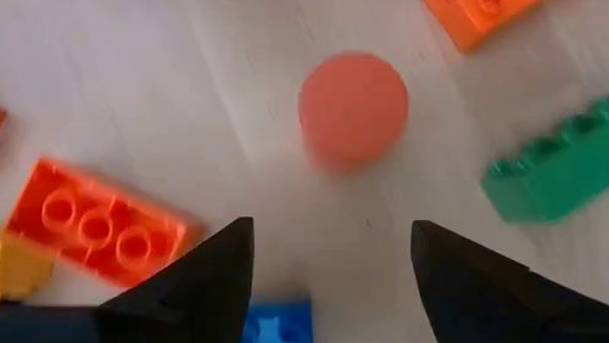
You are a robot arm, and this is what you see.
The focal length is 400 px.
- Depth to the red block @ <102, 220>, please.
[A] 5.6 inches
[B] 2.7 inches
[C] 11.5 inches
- [A]
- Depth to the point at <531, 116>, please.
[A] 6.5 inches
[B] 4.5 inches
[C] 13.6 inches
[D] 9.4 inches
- [A]
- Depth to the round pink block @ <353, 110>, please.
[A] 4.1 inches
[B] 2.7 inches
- [A]
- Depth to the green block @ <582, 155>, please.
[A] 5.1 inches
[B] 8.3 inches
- [A]
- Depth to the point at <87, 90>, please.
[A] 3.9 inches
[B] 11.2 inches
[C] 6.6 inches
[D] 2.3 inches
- [C]
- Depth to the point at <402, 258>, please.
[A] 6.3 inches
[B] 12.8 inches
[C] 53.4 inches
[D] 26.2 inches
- [A]
